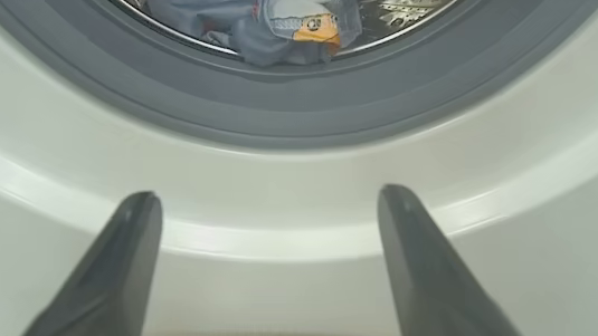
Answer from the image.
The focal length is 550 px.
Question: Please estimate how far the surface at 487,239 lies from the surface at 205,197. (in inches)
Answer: Around 6.9 inches.

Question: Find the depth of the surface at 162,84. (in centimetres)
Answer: It's 27.2 centimetres away.

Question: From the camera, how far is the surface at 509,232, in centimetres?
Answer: Close to 33.8 centimetres.

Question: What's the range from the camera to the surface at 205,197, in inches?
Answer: It's about 12.8 inches away.

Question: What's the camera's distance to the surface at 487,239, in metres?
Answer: Roughly 0.341 metres from the viewpoint.

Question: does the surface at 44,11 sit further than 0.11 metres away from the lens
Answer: Yes.

